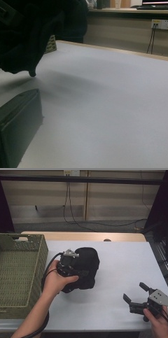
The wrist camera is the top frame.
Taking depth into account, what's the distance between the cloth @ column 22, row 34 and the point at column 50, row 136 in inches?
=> 6.1 inches
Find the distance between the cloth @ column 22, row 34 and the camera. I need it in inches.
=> 9.3 inches
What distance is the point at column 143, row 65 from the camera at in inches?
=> 15.2 inches
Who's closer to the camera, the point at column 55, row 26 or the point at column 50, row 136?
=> the point at column 50, row 136
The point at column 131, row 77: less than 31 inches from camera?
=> yes
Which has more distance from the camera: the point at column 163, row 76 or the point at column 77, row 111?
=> the point at column 163, row 76
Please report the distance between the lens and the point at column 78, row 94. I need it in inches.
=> 11.3 inches
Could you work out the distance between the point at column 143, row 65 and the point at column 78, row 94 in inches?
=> 8.2 inches
